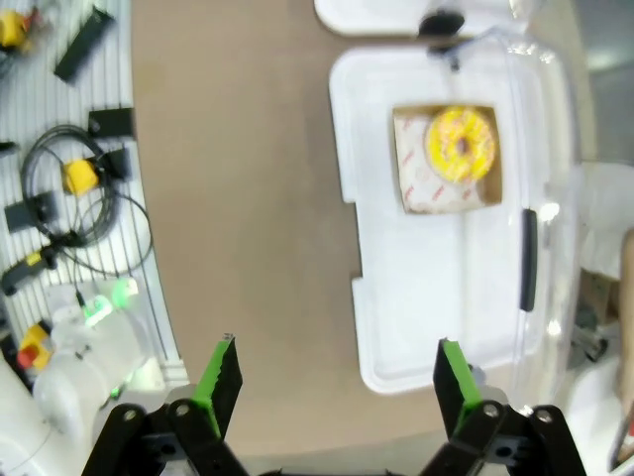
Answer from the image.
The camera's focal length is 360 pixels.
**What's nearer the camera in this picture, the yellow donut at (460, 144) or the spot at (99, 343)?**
Out of the yellow donut at (460, 144) and the spot at (99, 343), closest to the camera is the yellow donut at (460, 144).

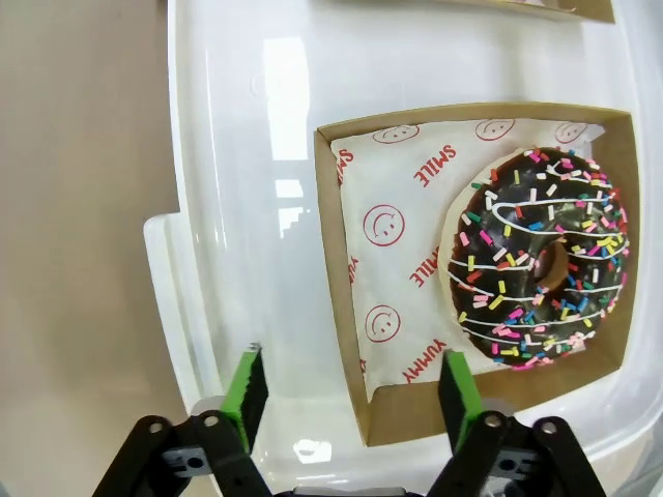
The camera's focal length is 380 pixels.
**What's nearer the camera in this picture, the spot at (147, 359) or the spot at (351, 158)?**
Out of the spot at (147, 359) and the spot at (351, 158), closest to the camera is the spot at (351, 158).

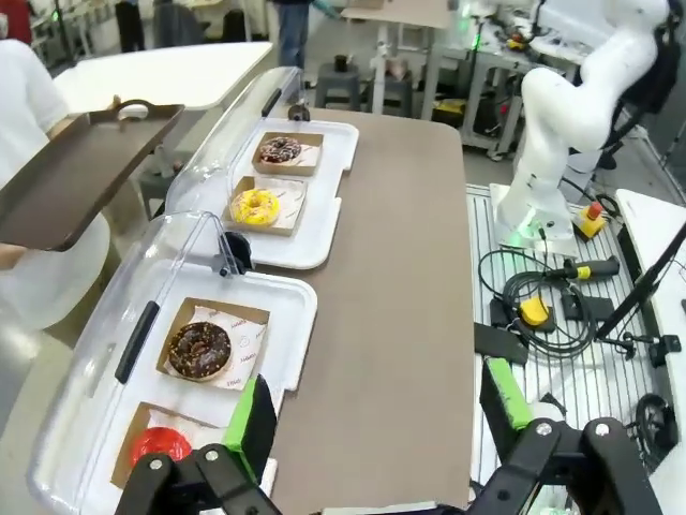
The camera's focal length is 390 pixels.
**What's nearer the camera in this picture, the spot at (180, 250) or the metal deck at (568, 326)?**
Out of the spot at (180, 250) and the metal deck at (568, 326), closest to the camera is the spot at (180, 250).

